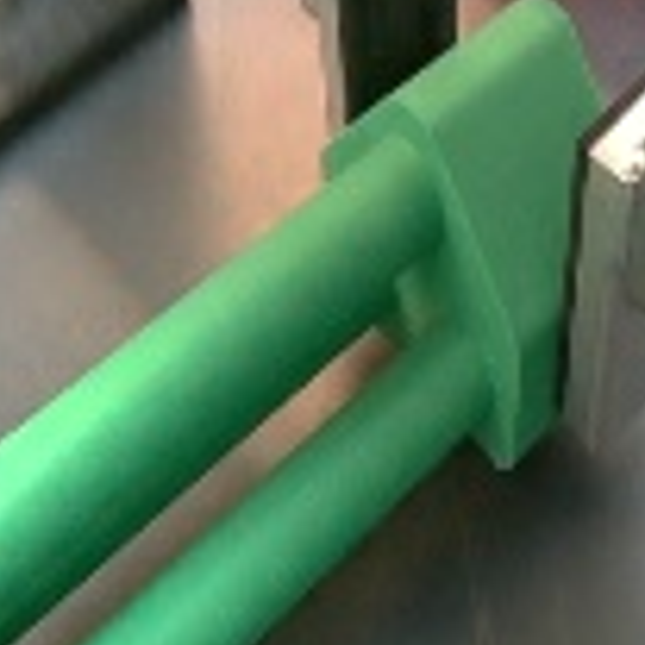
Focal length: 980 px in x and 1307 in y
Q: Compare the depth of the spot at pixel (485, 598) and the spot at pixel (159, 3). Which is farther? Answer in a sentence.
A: Looking at the spot at pixel (485, 598) and the spot at pixel (159, 3), the one further back is the spot at pixel (159, 3).
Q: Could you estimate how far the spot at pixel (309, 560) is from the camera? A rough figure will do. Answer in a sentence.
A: The camera sees the spot at pixel (309, 560) at a depth of 13 centimeters.
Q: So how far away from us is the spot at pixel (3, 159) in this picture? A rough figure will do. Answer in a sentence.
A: The spot at pixel (3, 159) has a depth from the camera of 20 centimeters.
